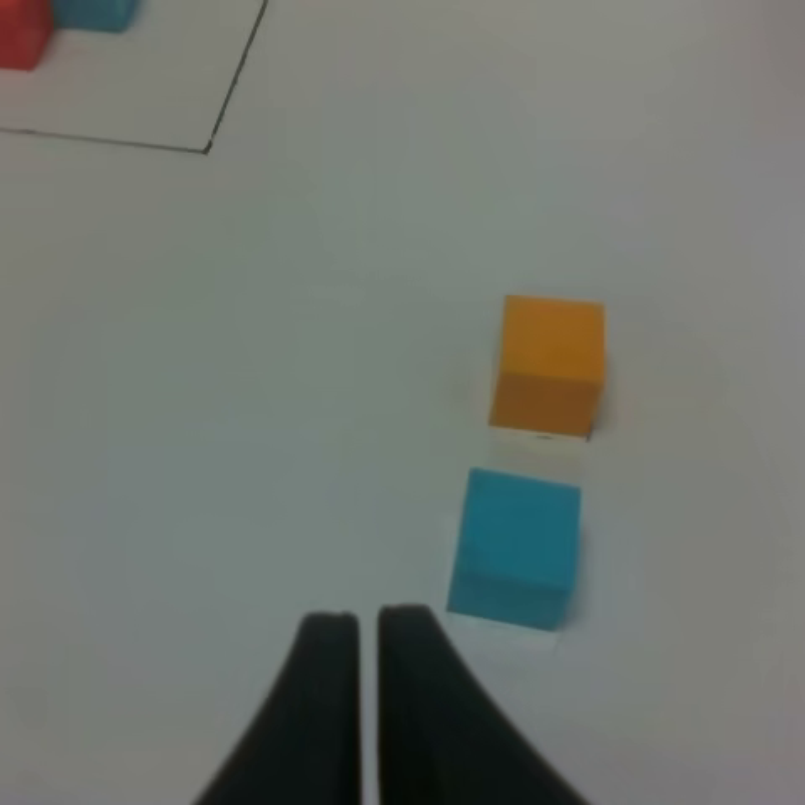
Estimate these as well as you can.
Figure out whether the cyan-blue block at (517, 554) lies left or right of the hand. Aligning the TCP with the cyan-blue block at (517, 554) requires a shift to the right.
Is 10 cm more than the distance from the fingertips to the orange cube at (550, 378)? Yes or no? no
